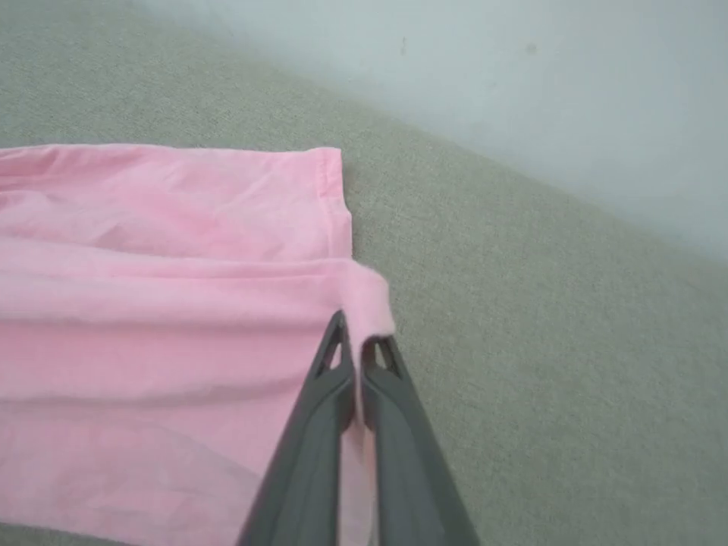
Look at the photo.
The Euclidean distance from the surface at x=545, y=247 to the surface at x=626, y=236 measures 0.09m.
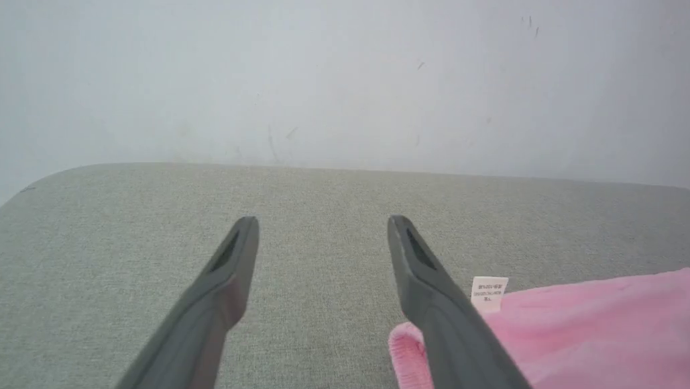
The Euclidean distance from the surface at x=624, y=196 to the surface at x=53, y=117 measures 0.87m.
